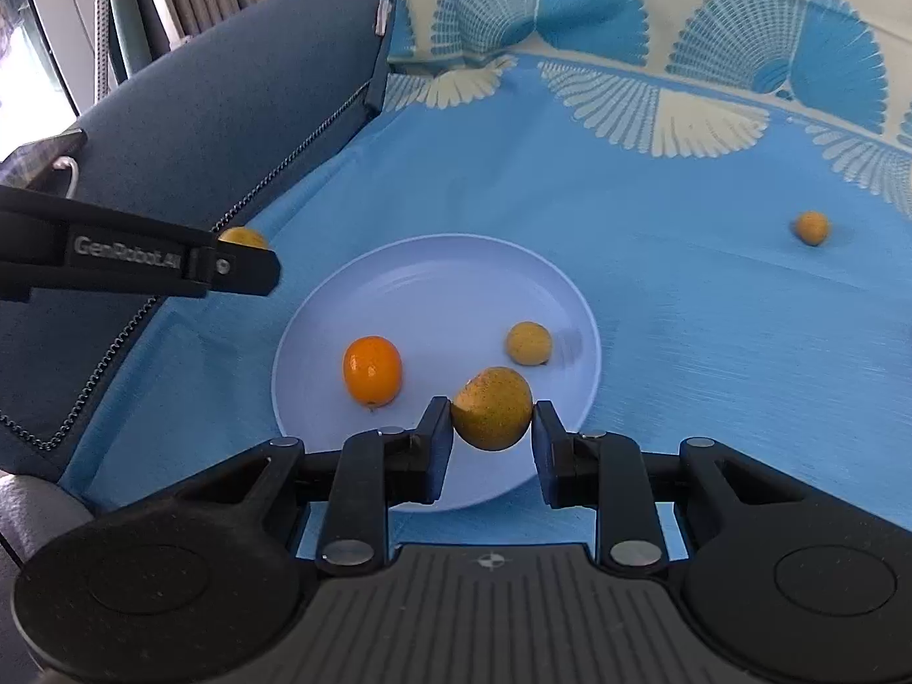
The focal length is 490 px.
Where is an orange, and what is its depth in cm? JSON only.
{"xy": [373, 370], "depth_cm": 26.3}
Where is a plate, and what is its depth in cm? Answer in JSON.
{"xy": [445, 298], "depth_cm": 32.3}
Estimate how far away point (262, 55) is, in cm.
39.0
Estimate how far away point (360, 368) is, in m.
0.26
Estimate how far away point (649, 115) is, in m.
0.45
